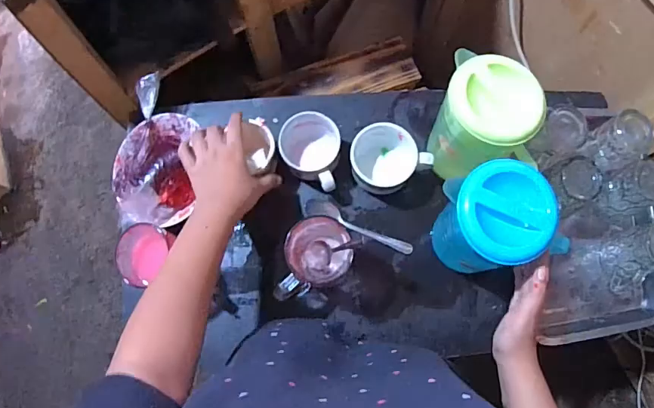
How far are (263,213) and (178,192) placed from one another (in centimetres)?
16.5

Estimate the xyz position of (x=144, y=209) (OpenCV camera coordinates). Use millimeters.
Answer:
(-246, 8, 591)

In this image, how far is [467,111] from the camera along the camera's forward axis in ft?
1.58

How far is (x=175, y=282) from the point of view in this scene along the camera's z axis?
406 millimetres

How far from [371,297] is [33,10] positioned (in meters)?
0.60

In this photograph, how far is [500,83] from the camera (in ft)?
1.54

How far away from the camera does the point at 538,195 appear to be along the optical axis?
0.44 meters

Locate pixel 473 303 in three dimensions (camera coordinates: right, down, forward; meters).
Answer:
(0.200, 0.140, 0.611)

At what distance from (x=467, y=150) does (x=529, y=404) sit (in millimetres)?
288

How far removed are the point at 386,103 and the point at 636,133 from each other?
1.223ft

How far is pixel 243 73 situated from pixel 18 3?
540 mm

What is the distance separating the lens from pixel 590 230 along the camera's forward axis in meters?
0.62

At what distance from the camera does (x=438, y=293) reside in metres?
0.62

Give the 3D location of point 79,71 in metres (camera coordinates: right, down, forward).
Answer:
(-0.381, -0.191, 0.609)

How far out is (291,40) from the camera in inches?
36.67

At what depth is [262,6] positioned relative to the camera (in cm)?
72.6

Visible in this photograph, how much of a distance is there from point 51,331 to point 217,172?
3.887ft

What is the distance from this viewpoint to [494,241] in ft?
1.45
